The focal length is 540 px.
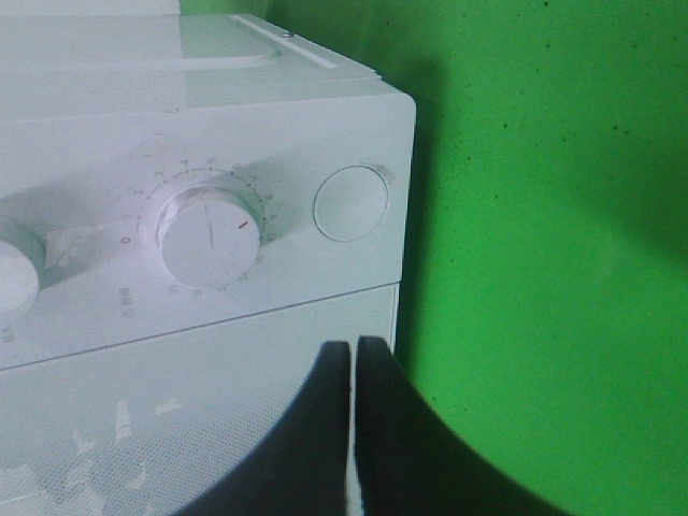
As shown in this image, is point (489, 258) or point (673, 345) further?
point (489, 258)

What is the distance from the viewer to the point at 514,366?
0.215 m

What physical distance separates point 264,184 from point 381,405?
13.8cm

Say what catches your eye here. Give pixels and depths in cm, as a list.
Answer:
- round button (350, 201): 23.1 cm

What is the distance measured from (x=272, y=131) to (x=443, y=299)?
116 millimetres

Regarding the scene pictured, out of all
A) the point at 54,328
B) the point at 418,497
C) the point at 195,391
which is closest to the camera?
the point at 418,497

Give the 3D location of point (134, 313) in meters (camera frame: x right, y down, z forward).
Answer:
(-0.085, 0.031, 0.219)

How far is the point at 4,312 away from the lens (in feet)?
0.604

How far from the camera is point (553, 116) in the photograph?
180 mm

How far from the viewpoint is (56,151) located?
0.593ft

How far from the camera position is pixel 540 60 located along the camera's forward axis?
183 mm

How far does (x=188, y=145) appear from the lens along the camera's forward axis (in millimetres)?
196

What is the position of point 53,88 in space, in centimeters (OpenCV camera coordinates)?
(-10.5, -5.4, 19.7)

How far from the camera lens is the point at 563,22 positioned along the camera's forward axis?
17.2cm

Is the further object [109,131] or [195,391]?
[195,391]

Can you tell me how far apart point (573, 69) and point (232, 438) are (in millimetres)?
225

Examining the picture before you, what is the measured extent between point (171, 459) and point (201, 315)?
3.34 inches

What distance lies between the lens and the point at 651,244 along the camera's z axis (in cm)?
15.2
